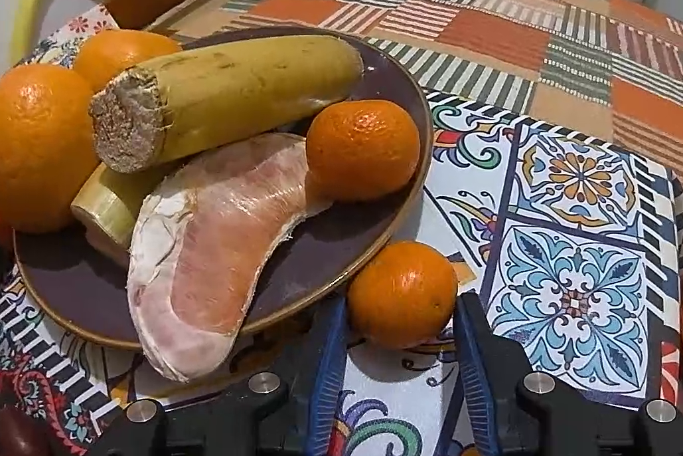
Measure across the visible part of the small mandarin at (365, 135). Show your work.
Real size ≈ 3.1 cm
Edges: (364, 100), (368, 201)
Size in the image = √((368 - 364)² + (201 - 100)²) = 101 px
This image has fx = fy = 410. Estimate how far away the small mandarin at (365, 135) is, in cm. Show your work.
Distance = focal length · real size / size in the image = 410 · 3.1 / 101 = 12.6 cm
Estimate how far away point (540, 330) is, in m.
0.132
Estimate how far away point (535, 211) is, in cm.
16.8
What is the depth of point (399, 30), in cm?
65.6
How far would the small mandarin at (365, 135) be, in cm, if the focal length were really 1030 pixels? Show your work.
Distance = focal length · real size / size in the image = 1030 · 3.1 / 101 = 31.6 cm
